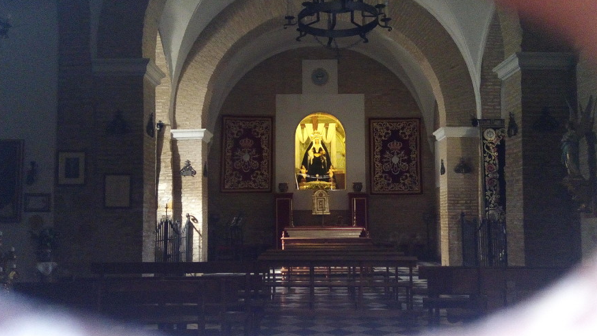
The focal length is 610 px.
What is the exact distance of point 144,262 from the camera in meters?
7.47

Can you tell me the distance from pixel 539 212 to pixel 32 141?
7001 mm

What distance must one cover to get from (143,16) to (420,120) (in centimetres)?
1160

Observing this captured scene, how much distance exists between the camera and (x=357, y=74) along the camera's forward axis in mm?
18640

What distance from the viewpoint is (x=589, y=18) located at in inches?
175

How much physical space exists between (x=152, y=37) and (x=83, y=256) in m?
3.31

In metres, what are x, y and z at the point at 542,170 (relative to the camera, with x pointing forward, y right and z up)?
(8.13, 3.27, -0.03)

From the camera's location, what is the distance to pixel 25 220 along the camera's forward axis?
8.39 metres

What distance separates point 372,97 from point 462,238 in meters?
7.35

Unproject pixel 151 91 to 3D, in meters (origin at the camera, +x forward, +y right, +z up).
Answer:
(9.09, -2.19, 1.14)

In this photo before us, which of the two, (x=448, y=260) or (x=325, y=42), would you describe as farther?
(x=325, y=42)

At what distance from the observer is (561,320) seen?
14.9 ft

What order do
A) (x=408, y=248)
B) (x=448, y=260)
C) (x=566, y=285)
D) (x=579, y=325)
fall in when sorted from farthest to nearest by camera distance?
(x=408, y=248)
(x=448, y=260)
(x=566, y=285)
(x=579, y=325)

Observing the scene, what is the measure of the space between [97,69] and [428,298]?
17.7 ft

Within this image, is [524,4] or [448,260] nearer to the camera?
[524,4]

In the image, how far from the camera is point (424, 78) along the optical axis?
17.3 meters

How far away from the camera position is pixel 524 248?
8.03 metres

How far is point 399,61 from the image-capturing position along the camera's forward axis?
58.3ft

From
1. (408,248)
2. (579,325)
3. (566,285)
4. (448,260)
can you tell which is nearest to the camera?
(579,325)

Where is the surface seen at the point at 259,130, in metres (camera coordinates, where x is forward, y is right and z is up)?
(18.49, -1.18, 1.14)

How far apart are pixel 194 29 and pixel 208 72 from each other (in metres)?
1.14

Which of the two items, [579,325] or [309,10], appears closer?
[579,325]

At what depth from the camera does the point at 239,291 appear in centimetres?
722
